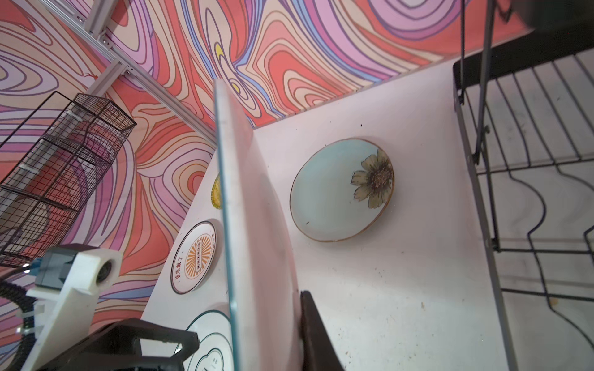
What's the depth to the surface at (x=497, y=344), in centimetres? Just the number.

20.8

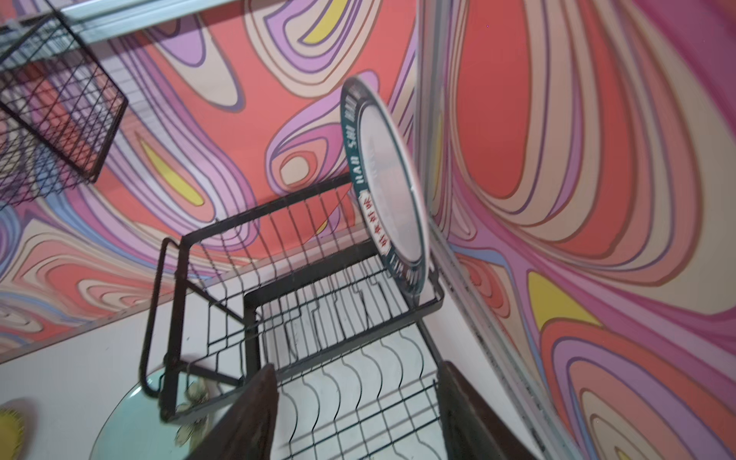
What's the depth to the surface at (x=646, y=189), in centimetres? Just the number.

19.3

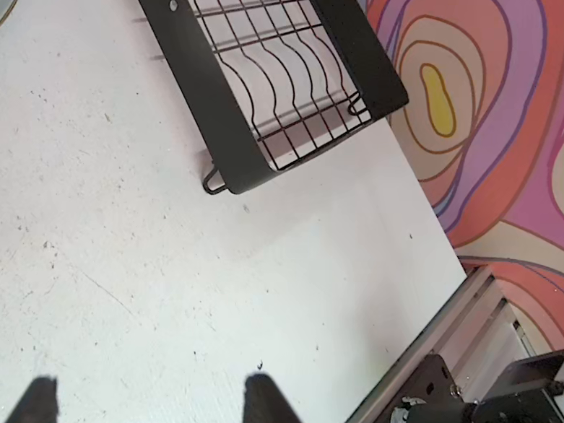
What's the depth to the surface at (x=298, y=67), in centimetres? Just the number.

54.3

